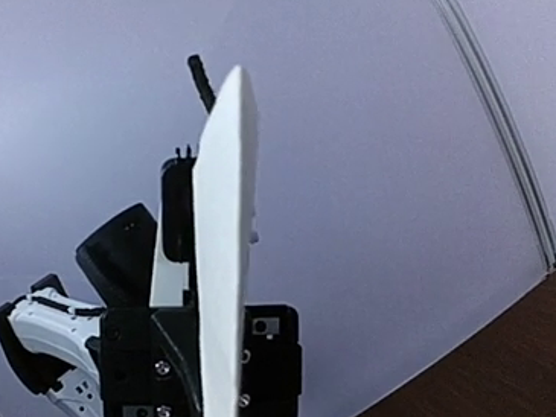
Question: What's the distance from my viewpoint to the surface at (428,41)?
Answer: Approximately 84.8 centimeters

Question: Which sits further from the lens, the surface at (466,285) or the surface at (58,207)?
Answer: The surface at (466,285)

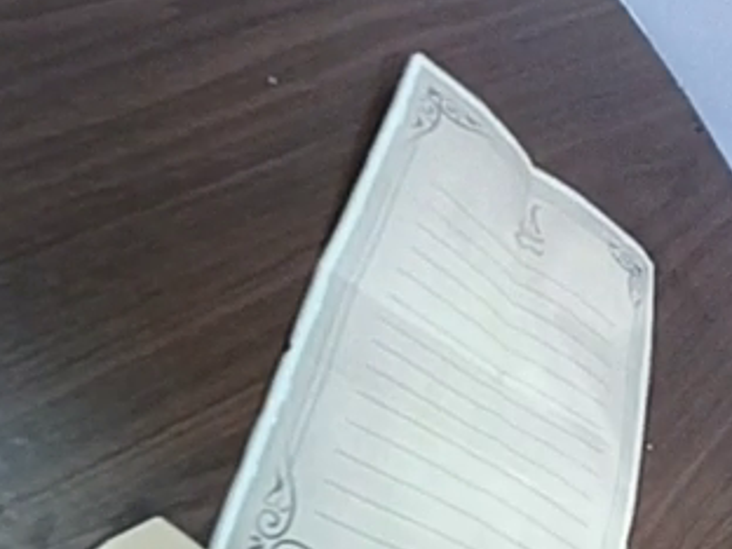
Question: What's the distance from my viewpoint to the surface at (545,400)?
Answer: Approximately 34.4 centimeters

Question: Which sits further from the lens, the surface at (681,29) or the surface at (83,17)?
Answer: The surface at (681,29)

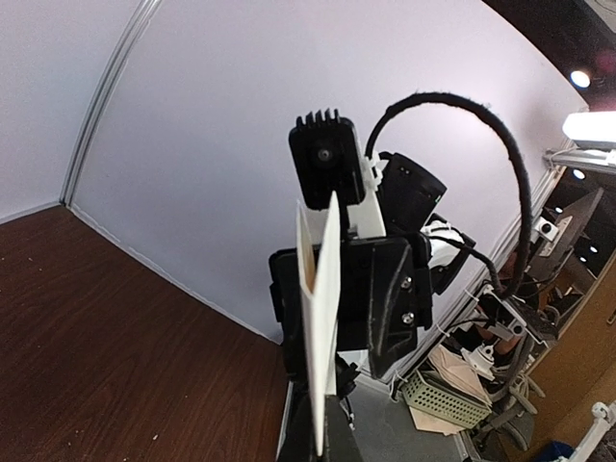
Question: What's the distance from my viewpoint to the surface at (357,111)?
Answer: Approximately 63.2 centimeters

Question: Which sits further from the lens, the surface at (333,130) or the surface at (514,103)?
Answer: The surface at (514,103)

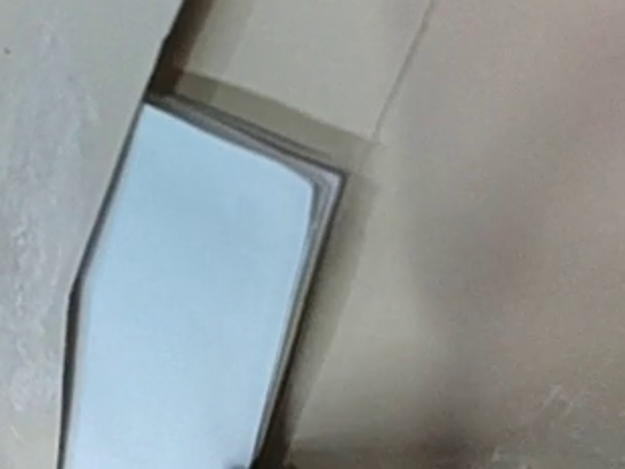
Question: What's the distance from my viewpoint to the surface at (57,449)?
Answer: Approximately 11.9 centimeters

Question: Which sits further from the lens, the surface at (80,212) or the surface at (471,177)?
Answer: The surface at (80,212)

